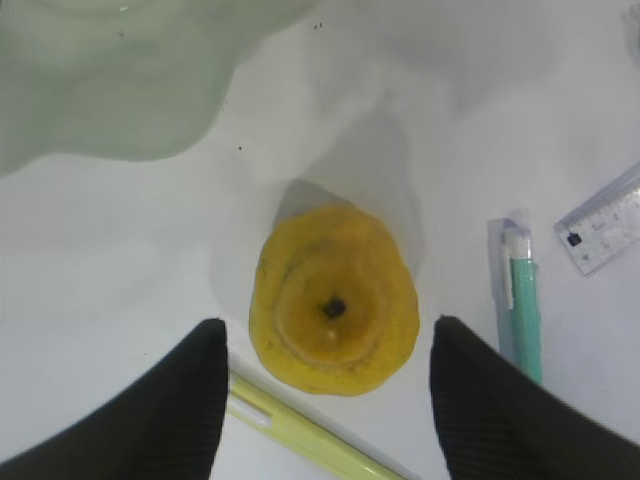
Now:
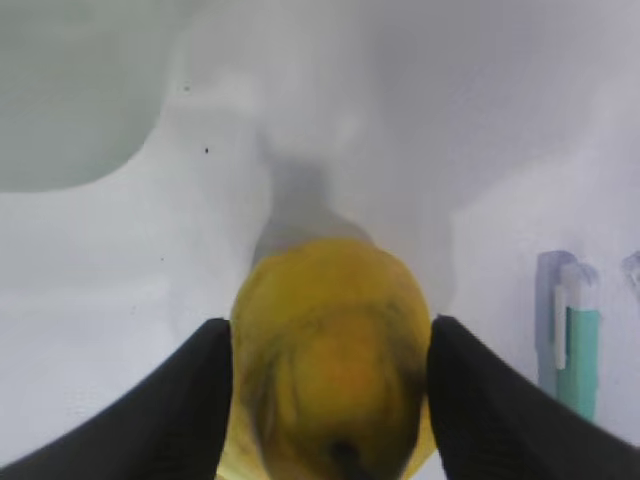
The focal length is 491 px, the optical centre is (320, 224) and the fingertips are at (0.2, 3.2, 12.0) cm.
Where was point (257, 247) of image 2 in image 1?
[274, 217]
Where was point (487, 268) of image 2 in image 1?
[450, 232]
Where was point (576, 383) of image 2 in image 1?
[522, 318]
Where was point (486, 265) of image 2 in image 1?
[449, 230]
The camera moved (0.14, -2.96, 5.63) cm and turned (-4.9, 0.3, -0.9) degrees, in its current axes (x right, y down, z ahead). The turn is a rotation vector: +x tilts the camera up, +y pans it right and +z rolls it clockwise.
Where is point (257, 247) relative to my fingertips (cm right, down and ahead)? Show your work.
Same point in image 1: (274, 217)
Lens distortion: small
With the camera's turn undone = (274, 217) rotated by (4.9, -0.3, 0.9) degrees = (272, 174)
Disparity in y = 174 − 247 = -73 px
Pixels from centre = 174 − 224 = -50 px
Depth = (focal length × move down − pixels from centre × move ahead) ÷ disparity = (491 × (-2.96) − (-50) × 5.63) ÷ (-73) = (-1453.36 − (-281.5)) ÷ (-73) = -1171.86 ÷ (-73) = 16.1 cm
Right of the camera = (x − centre x) × depth ÷ focal length = (257 − 320) × 16.1 ÷ 491 = -2.1 cm
Down from the camera = (y − centre y) × depth ÷ focal length = (247 − 224) × 16.1 ÷ 491 = 0.8 cm
From the fingertips = (right, down, depth) − fingertips = (-2.1, 0.8, 16.1) − (0.2, 3.2, 12.0) = (-2.3, -2.4, 4.1) cm
Between the fingers? no
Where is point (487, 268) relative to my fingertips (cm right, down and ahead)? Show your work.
Same point in image 1: (450, 232)
Lens distortion: small
With the camera's turn undone = (450, 232) rotated by (4.9, -0.3, 0.9) degrees = (448, 192)
Disparity in y = 192 − 268 = -76 px
Pixels from centre = 192 − 224 = -32 px
Depth = (focal length × move down − pixels from centre × move ahead) ÷ disparity = (491 × (-2.96) − (-32) × 5.63) ÷ (-76) = (-1453.36 − (-180.16)) ÷ (-76) = -1273.2 ÷ (-76) = 16.8 cm
Right of the camera = (x − centre x) × depth ÷ focal length = (487 − 320) × 16.8 ÷ 491 = 5.7 cm
Down from the camera = (y − centre y) × depth ÷ focal length = (268 − 224) × 16.8 ÷ 491 = 1.5 cm
From the fingertips = (right, down, depth) − fingertips = (5.7, 1.5, 16.8) − (0.2, 3.2, 12.0) = (5.5, -1.7, 4.8) cm
Between the fingers? no
